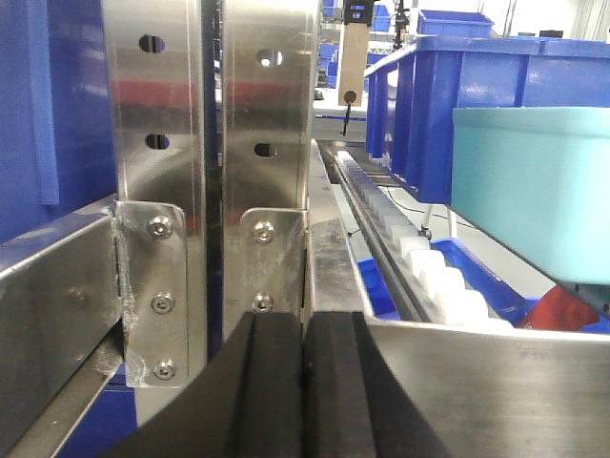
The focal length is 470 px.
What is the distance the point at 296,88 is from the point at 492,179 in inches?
9.62

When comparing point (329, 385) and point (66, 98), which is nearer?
point (329, 385)

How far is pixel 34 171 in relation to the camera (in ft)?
0.922

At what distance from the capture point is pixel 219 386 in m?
0.081

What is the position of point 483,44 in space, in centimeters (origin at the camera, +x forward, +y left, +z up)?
(46.2, -18.5, 15.9)

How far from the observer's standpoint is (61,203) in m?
0.300

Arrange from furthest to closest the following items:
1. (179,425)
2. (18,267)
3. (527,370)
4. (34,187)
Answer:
(34,187), (18,267), (527,370), (179,425)

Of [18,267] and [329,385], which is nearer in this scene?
[329,385]

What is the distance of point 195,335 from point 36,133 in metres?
0.154

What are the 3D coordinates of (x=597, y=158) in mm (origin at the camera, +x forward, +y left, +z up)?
(278, -177, 29)

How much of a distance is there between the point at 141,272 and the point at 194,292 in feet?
0.110

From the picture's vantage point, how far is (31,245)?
215mm

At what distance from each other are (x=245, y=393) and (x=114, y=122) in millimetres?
205

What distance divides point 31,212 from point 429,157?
0.389 meters

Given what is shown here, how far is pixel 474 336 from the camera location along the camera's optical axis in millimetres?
133

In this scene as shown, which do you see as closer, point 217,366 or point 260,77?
point 217,366

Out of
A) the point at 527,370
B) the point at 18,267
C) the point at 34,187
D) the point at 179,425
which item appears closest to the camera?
the point at 179,425

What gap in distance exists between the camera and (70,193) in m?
0.305

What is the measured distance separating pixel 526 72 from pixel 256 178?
357mm

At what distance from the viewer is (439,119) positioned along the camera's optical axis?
497mm

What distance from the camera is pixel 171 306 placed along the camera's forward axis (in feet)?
0.917

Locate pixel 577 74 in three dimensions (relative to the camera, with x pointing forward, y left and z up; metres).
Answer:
(0.485, -0.290, 0.136)

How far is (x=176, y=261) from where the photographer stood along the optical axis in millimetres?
267
